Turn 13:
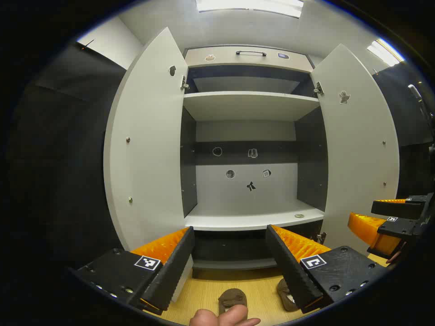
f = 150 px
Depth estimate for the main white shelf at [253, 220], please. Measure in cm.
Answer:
approximately 42.5 cm
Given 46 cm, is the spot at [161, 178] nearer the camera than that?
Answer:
yes
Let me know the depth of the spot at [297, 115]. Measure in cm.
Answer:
approximately 55.7 cm
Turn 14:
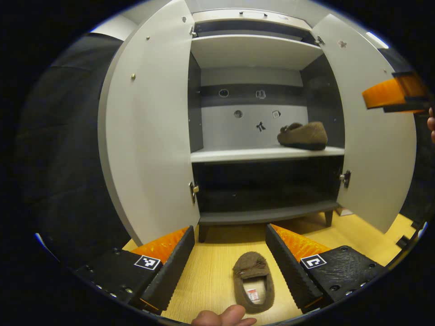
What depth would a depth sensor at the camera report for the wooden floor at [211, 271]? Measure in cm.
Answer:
approximately 30.3 cm
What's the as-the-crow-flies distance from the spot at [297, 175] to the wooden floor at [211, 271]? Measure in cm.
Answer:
approximately 57.6 cm
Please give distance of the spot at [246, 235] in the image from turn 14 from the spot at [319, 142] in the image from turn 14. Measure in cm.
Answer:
approximately 42.9 cm
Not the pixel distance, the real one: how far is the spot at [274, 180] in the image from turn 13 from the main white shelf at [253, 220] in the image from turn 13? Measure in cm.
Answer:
approximately 28.9 cm
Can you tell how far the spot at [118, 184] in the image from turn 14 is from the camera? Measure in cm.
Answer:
approximately 13.3 cm
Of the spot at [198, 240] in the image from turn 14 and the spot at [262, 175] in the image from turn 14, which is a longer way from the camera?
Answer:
the spot at [262, 175] in the image from turn 14
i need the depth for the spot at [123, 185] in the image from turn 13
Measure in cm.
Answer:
approximately 18.1 cm
